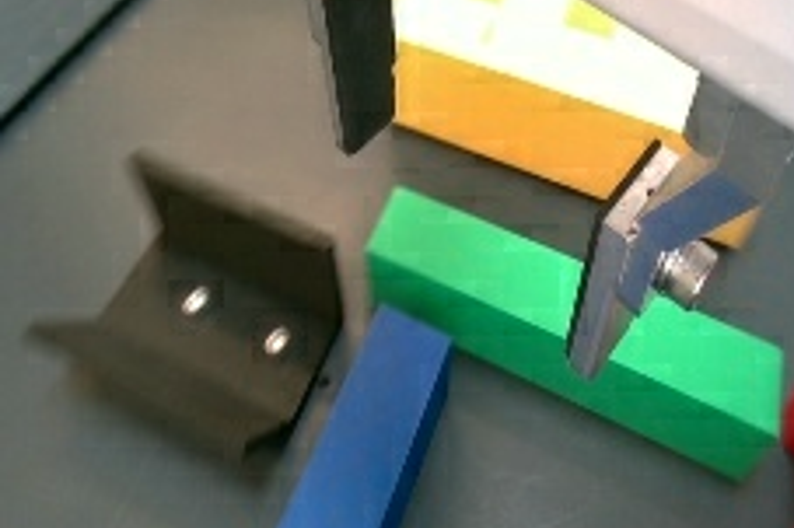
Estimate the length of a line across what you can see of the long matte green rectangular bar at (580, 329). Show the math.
True size ≈ 19.8 cm
Edges: (374, 230), (778, 424)
Apparent size = √((778 - 374)² + (424 - 230)²) = 448 px
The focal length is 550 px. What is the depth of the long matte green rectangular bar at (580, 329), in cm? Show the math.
Depth = focal length · true size / apparent size = 550 · 19.8 / 448 = 24.3 cm
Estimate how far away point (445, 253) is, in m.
0.273
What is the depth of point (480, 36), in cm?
32.2
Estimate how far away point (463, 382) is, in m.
0.284
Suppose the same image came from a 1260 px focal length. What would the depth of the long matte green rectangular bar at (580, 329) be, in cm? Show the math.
Depth = focal length · true size / apparent size = 1260 · 19.8 / 448 = 55.7 cm
